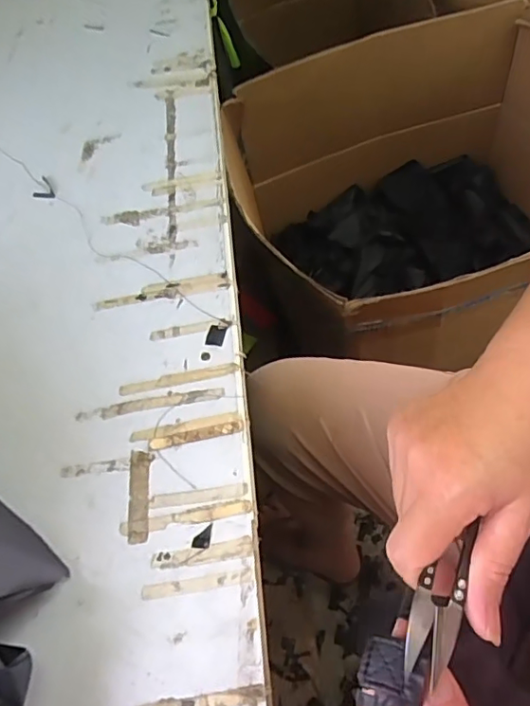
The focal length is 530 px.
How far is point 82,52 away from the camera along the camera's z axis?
0.671m

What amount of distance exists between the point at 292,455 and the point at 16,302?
0.299 meters

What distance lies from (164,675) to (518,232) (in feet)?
3.715

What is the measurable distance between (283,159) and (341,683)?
982 millimetres

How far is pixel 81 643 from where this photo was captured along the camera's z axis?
404 mm

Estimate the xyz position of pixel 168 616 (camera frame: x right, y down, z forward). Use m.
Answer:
(-0.063, 0.180, 0.398)

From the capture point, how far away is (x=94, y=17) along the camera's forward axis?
2.312ft

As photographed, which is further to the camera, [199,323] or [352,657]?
[352,657]

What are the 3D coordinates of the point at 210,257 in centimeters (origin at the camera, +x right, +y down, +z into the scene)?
(-5.0, -9.6, 52.2)

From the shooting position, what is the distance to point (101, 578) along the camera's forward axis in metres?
0.417

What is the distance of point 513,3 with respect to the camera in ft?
2.785

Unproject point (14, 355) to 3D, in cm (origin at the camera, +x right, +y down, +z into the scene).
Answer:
(-21.4, -0.1, 50.4)

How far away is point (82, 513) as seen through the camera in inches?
17.31

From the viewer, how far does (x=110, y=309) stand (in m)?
0.514

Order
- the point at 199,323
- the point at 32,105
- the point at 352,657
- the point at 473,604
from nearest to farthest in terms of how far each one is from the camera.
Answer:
the point at 473,604 → the point at 199,323 → the point at 32,105 → the point at 352,657

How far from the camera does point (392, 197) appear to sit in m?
1.150

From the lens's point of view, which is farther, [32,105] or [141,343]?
[32,105]

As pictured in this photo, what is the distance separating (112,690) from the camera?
38.7cm

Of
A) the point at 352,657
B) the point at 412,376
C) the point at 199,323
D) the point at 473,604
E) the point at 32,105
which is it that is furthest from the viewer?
the point at 352,657

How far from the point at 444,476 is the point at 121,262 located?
0.395 meters

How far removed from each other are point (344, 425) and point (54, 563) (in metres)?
0.260

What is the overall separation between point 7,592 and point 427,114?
106.0 centimetres
